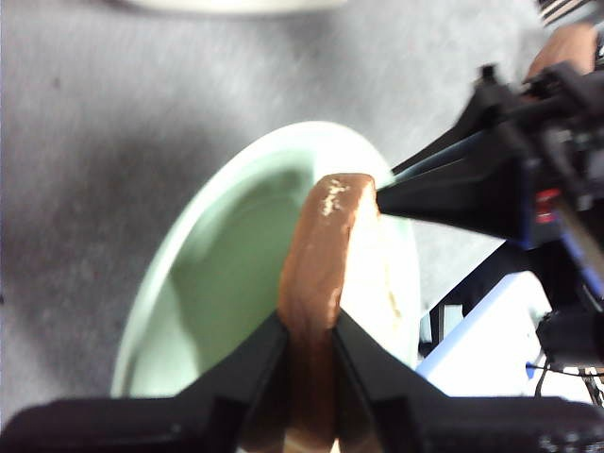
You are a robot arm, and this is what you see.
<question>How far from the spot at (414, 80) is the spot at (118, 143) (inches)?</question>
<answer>It's about 13 in.</answer>
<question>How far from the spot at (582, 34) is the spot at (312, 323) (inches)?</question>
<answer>It's about 29 in.</answer>
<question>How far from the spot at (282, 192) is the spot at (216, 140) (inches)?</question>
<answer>It's about 5 in.</answer>
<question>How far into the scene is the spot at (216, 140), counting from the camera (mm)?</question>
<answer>It's 300 mm away.</answer>
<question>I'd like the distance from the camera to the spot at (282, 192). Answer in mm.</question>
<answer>It's roughly 197 mm from the lens.</answer>
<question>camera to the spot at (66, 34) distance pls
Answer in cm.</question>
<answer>Depth: 26 cm.</answer>
